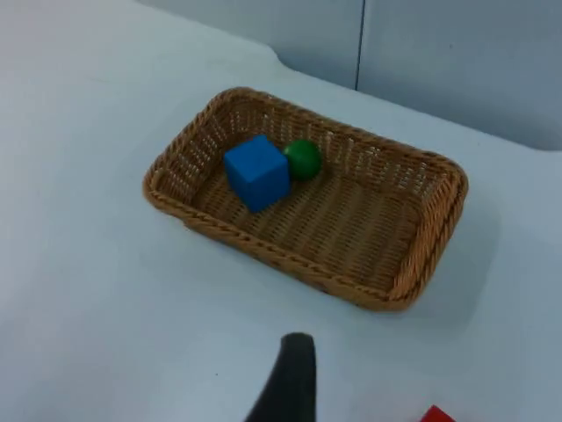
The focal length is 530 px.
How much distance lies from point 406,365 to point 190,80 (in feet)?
1.529

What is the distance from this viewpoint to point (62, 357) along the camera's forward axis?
507 millimetres

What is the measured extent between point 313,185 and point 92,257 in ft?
0.821

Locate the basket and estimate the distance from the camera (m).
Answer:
(290, 255), 0.483 m

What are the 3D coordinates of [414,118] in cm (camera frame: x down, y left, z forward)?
(-13.5, -16.8, 66.9)

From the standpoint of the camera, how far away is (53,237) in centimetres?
58.7

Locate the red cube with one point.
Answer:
(436, 415)

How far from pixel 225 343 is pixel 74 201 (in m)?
0.253

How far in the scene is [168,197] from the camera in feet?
1.717

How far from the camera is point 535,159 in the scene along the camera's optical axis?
24.54 inches

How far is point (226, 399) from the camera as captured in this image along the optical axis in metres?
0.478

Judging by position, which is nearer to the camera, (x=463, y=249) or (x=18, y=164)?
(x=463, y=249)

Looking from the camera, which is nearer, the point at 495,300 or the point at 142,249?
the point at 495,300

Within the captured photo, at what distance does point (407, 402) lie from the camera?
0.470 meters

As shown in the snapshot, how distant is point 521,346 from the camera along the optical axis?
49.5 cm

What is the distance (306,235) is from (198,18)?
1.374 ft

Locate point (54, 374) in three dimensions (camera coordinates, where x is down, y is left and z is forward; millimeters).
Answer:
(137, 207, 498)

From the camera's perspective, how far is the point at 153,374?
0.494 metres
